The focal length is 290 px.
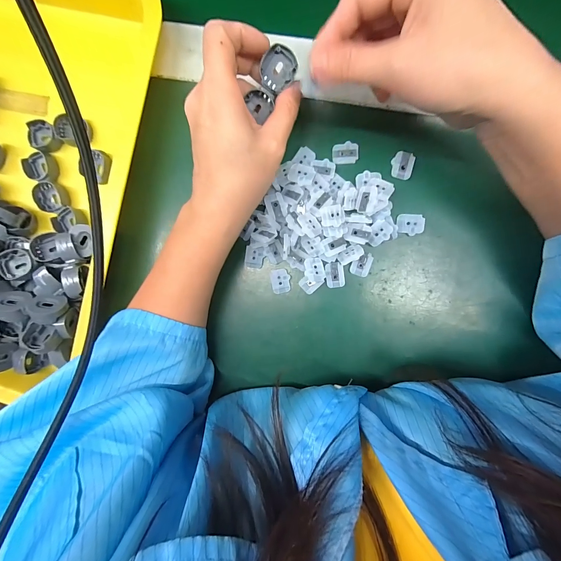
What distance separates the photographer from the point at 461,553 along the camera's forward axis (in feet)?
0.431

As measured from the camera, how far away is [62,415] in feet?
0.578

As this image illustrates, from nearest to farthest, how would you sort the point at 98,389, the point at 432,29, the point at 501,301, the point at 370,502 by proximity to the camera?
the point at 432,29 < the point at 370,502 < the point at 98,389 < the point at 501,301

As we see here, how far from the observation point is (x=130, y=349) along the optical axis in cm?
20.5

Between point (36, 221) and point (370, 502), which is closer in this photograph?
point (370, 502)

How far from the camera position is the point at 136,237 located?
28.2 cm

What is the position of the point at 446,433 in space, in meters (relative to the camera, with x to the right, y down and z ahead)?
(0.102, 0.094, 0.176)

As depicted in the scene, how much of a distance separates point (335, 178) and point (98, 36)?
274 mm

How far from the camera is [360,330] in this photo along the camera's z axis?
0.817 feet

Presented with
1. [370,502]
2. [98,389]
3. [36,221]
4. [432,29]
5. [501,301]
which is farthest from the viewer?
[36,221]

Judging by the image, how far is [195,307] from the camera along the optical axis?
225 millimetres

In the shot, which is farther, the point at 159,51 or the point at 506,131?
the point at 159,51

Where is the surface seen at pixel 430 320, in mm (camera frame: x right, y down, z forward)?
(128, 34, 244)

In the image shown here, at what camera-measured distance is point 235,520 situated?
6.07 inches

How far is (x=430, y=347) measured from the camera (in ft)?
0.809

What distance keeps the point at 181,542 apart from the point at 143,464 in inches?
2.02

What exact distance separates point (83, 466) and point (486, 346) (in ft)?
1.007

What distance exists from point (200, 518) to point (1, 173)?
1.153ft

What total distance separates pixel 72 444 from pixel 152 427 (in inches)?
2.35

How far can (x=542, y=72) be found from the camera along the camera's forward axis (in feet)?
0.434

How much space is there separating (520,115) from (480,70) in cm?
3.0

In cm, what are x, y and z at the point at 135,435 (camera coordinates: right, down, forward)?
(-9.3, 9.9, 18.4)

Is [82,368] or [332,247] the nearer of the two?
[82,368]
